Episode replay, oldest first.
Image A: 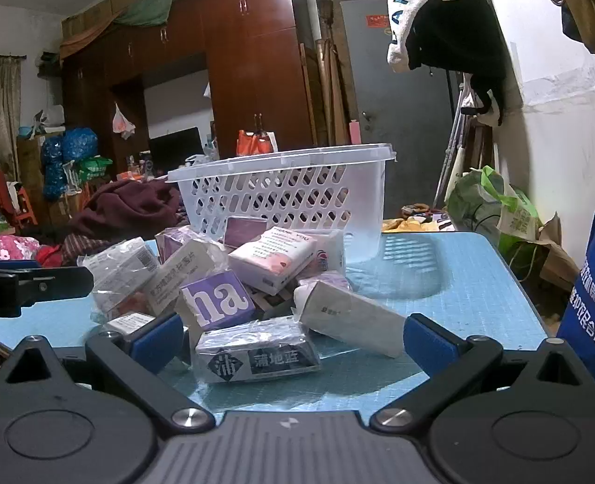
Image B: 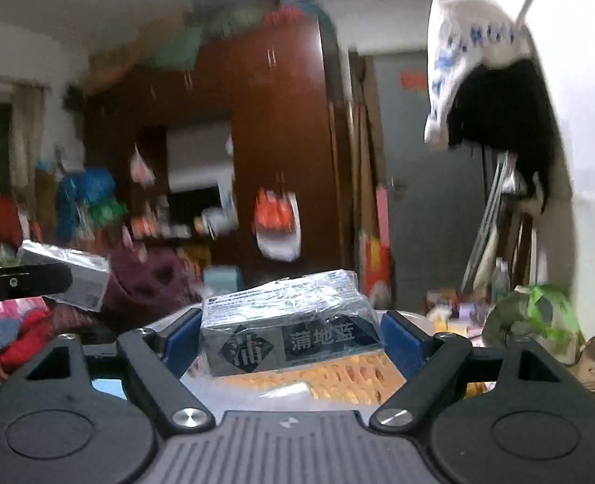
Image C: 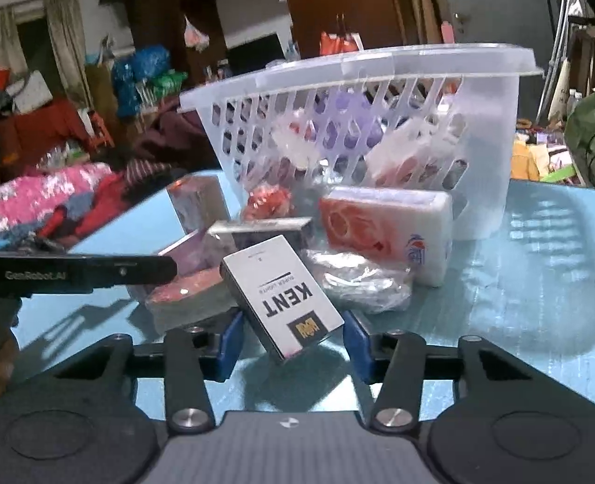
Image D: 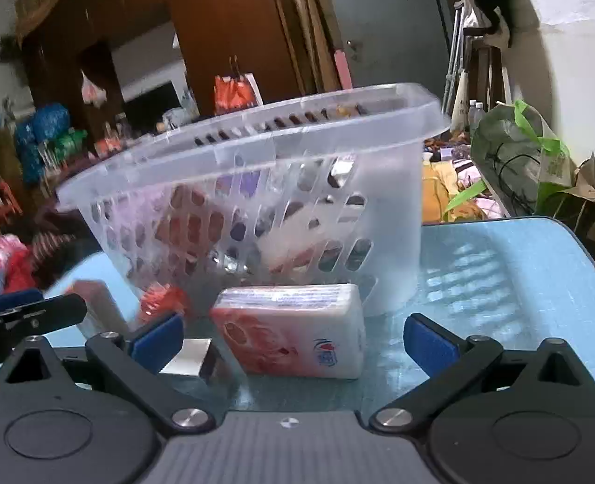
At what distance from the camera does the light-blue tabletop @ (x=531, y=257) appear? 22 cm.
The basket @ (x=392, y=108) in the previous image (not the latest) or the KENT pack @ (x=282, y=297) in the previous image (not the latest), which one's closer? The KENT pack.
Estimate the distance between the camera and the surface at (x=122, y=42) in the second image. 301 cm.
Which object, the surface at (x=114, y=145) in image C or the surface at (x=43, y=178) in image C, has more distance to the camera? The surface at (x=114, y=145) in image C.
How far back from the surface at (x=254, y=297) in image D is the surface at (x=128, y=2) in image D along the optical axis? 182 cm.
